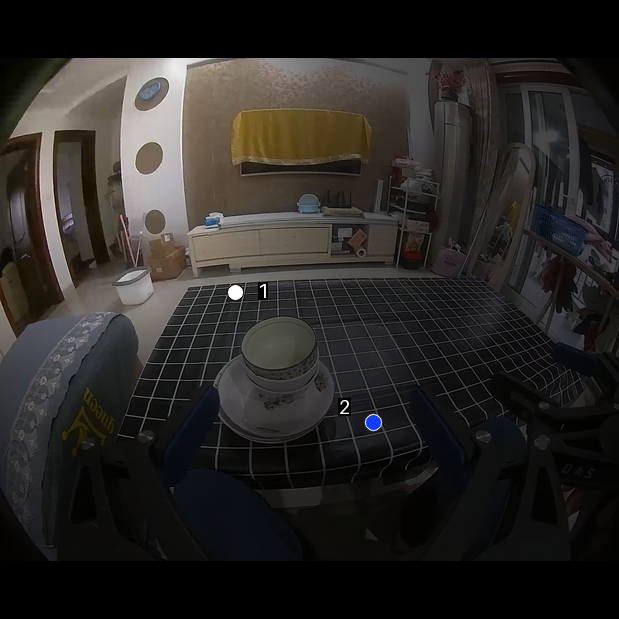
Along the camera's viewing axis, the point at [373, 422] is 34.9 cm out.
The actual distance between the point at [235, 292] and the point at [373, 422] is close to 53.1 cm.
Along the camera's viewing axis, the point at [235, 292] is 68.5 cm out.
